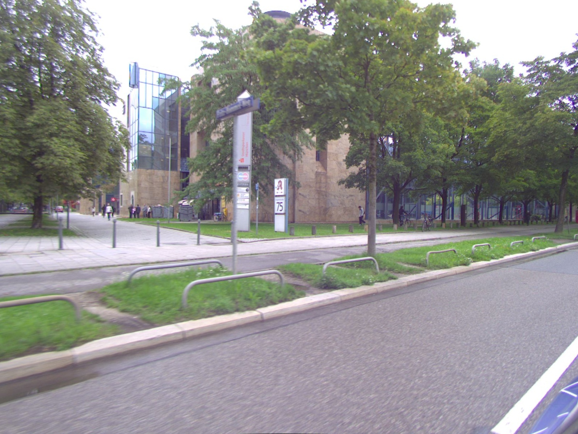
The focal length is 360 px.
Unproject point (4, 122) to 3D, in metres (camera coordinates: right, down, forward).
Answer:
(-12.38, -3.95, 15.41)

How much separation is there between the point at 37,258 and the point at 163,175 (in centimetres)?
4090

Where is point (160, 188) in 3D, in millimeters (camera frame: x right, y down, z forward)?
(-17000, -3666, 47406)

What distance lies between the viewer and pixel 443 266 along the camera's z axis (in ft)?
31.0

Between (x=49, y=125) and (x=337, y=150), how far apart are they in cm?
2668

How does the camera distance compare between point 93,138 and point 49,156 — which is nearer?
point 49,156

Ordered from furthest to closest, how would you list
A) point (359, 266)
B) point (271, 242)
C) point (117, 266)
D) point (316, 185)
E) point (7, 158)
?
point (316, 185) → point (7, 158) → point (271, 242) → point (359, 266) → point (117, 266)

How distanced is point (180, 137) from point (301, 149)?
26688mm

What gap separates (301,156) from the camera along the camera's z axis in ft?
113

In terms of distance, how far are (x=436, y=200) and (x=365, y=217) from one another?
1606cm

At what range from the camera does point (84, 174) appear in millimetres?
18477

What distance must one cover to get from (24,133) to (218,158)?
36.6 feet

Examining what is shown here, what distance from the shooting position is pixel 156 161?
48.7 meters

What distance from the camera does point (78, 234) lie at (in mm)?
18175

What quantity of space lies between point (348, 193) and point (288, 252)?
1090 inches

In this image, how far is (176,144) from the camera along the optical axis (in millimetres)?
48494

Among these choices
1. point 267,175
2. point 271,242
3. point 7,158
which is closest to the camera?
point 271,242

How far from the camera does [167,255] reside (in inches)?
378

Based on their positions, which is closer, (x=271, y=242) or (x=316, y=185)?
(x=271, y=242)

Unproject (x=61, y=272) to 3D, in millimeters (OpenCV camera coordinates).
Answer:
(-4504, 1061, 7059)

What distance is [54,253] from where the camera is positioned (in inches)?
366

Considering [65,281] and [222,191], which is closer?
[65,281]

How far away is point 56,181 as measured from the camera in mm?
18325
